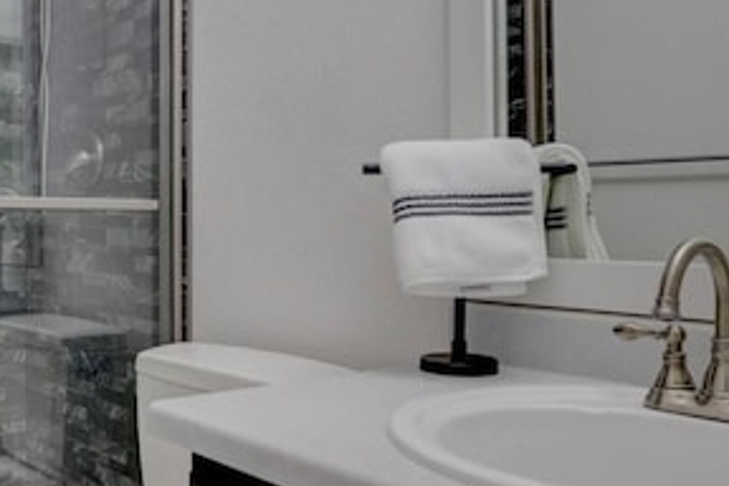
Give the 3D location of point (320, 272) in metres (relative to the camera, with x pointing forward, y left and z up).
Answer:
(1.62, 0.09, -0.05)

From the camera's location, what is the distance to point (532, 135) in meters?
1.31

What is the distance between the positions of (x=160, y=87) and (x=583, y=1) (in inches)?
39.7

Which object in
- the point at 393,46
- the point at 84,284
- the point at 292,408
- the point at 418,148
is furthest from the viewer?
the point at 84,284

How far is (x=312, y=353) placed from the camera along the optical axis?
1.64m

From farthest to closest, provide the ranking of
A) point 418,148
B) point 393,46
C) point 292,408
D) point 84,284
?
1. point 84,284
2. point 393,46
3. point 418,148
4. point 292,408

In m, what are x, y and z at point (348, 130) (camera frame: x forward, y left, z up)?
(1.57, 0.03, 0.20)

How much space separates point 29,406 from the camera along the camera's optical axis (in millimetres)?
1754

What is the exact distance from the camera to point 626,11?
1.25 meters

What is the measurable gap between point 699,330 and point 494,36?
510 mm

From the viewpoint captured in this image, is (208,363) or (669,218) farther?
(208,363)

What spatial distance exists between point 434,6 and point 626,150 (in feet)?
1.30

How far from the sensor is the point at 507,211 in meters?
1.19

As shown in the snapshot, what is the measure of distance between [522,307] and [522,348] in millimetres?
58

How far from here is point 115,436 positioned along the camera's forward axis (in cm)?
188

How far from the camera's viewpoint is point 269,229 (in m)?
1.72

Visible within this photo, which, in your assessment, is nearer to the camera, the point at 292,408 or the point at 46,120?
the point at 292,408

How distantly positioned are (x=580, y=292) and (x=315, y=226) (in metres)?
0.54

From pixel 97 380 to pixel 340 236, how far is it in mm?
690

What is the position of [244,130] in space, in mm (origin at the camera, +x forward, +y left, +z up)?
(1776, 252, 234)

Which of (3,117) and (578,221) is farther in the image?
(3,117)

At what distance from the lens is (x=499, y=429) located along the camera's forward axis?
3.42 ft

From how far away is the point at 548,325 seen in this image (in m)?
1.29
